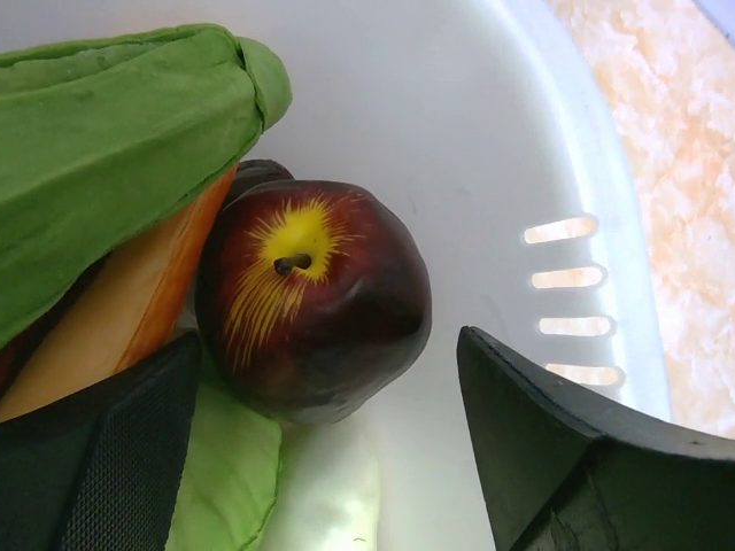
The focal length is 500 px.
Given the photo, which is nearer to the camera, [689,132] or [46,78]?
[46,78]

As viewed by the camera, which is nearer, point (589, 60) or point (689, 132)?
point (589, 60)

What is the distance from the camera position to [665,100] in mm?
359

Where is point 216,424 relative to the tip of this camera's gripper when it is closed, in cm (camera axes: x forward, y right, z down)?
(0.3, -3.7, 2.7)

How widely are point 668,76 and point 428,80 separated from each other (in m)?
0.198

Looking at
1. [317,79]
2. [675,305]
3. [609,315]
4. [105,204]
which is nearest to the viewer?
[105,204]

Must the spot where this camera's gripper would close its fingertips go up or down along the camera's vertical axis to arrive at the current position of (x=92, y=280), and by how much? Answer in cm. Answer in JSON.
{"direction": "up", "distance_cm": 1.8}

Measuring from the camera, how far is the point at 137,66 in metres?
0.114

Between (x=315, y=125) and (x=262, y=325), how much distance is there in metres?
0.151

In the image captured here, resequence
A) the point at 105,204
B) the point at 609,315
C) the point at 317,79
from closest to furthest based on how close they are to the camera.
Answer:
the point at 105,204, the point at 317,79, the point at 609,315

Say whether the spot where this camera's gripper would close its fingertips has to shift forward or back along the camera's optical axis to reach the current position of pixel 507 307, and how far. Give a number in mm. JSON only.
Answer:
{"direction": "forward", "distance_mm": 142}

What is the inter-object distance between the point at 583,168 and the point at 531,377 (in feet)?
0.834

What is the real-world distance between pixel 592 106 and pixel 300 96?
7.79 inches

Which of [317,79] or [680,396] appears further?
[680,396]

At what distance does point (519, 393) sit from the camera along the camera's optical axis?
0.102 metres

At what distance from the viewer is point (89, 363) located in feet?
0.349

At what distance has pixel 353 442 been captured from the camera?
0.634ft

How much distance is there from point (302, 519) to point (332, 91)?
199 millimetres

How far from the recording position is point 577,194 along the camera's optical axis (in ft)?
1.045

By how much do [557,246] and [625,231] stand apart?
0.193 ft

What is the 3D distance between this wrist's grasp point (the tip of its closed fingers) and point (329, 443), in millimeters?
61

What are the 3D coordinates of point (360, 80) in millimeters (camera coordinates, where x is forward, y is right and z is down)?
(262, -4, -103)

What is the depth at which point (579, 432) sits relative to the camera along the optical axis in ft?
0.259

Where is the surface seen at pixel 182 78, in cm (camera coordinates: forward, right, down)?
(11.8, -4.6, -4.8)

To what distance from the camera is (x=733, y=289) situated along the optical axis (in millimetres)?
372

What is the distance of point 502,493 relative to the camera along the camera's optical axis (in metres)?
0.112

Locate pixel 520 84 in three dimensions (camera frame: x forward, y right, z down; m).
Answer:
(0.307, 0.093, -0.116)
